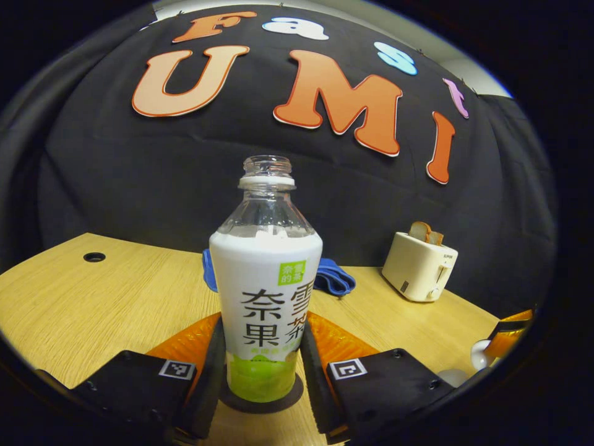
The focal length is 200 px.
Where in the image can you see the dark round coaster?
(292, 396)

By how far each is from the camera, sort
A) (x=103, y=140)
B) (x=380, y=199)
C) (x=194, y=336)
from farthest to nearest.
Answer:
(x=380, y=199) → (x=103, y=140) → (x=194, y=336)

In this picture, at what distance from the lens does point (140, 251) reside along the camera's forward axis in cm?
35.2

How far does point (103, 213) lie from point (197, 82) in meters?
0.446

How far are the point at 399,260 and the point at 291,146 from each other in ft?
1.417

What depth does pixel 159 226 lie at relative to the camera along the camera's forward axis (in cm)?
38.9

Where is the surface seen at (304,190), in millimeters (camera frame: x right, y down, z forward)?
(18, -84, 448)

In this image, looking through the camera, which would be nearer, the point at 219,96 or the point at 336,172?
the point at 219,96

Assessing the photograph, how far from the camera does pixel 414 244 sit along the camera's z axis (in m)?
0.442

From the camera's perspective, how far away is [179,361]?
2.11 inches

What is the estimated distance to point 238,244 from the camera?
7.6 cm

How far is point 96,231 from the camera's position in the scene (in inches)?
13.07

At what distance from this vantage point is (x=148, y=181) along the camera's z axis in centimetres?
34.2

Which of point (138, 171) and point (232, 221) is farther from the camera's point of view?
point (138, 171)

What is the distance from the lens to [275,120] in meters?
0.371

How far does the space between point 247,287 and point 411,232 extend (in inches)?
22.42

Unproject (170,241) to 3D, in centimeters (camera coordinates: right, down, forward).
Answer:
(-30.7, 5.1, 41.1)

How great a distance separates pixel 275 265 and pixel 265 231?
0.016 meters
